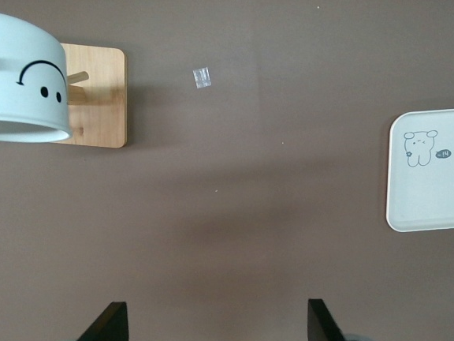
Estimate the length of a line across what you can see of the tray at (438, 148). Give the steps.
Actual size ≈ 21.9 cm
Edge pixels: (437, 110), (437, 228)
Size in pixels = 228 - 110 = 118 px
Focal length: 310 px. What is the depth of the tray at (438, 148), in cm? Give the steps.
Distance = focal length * actual size / size in pixels = 310 * 21.9 / 118 = 57.5 cm
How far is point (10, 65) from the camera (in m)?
0.230
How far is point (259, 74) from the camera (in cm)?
50.7
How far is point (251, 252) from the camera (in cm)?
58.5
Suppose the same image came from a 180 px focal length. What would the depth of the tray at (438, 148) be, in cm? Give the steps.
Distance = focal length * actual size / size in pixels = 180 * 21.9 / 118 = 33.4 cm
